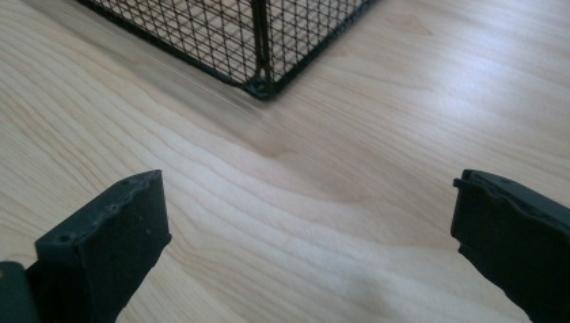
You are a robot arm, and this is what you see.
Where along the depth axis is point (297,227), counting from the camera? Roughly is fine.
approximately 15 cm
From where this photo was taken, how far away is point (421,113)? Roughly is fine.
approximately 19 cm
Which of point (174,244) and point (487,235) is at the greater distance from the camera?
point (174,244)
Kindly provide the distance between point (242,198) and point (297,227). Roughly is fine.
approximately 3 cm
If you measured from the camera, would point (242,198) or point (111,130) be closer?
point (242,198)
What distance is point (22,124) from the camera at? Roughly is fine.
approximately 18 cm
